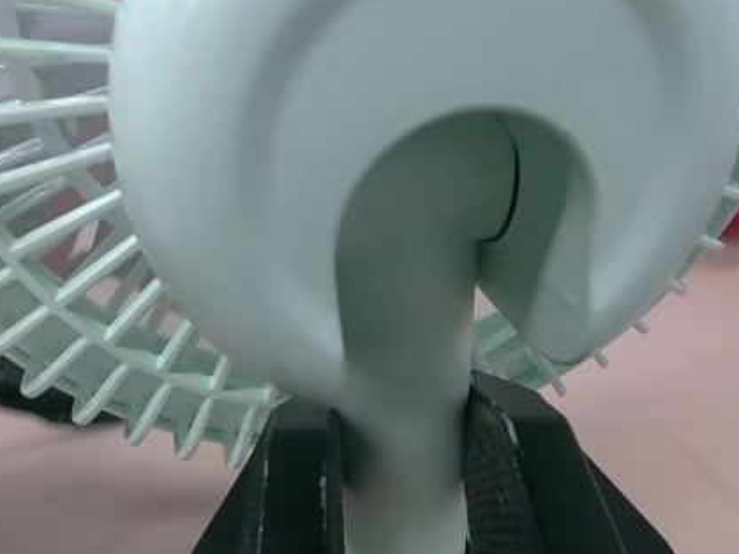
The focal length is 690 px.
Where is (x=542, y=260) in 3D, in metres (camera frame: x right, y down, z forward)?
(0.017, -0.001, 0.068)

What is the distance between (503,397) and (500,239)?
18 millimetres

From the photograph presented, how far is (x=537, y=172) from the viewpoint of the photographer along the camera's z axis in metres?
0.064

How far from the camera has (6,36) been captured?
0.080m

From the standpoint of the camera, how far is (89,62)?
77 millimetres

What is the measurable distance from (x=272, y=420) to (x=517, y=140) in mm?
37

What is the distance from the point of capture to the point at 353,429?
0.082 m

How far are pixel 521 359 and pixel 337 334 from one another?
53 mm

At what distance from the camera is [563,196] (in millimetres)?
63

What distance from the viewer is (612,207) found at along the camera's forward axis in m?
0.062

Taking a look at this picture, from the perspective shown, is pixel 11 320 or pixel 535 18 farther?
pixel 11 320

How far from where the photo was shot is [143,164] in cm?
5.7

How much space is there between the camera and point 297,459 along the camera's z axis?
0.066 metres

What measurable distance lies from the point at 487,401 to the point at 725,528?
0.260 m

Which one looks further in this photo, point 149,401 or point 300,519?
point 149,401

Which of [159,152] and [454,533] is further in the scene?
[454,533]

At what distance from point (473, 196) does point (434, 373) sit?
0.074 feet

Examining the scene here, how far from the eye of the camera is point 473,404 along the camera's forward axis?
0.270ft

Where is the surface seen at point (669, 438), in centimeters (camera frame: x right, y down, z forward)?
(14.5, 7.9, 33.3)

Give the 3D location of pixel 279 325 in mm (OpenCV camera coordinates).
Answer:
(-8, 5, 62)

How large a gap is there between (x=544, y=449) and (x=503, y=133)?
0.100ft
